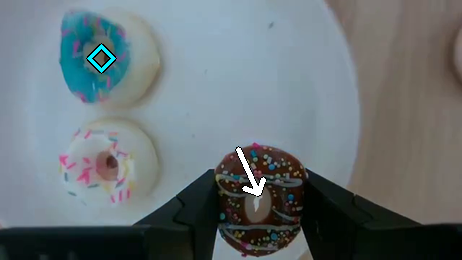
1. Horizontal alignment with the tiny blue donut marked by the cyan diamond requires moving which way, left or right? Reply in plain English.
Hmm, left.
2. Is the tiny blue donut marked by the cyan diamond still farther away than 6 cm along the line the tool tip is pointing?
no
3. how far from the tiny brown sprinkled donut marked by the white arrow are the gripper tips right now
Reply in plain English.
The fingertips are 2.4 cm from the tiny brown sprinkled donut marked by the white arrow.
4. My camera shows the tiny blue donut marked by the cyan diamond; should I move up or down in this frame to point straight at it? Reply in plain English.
The gripper should go up.
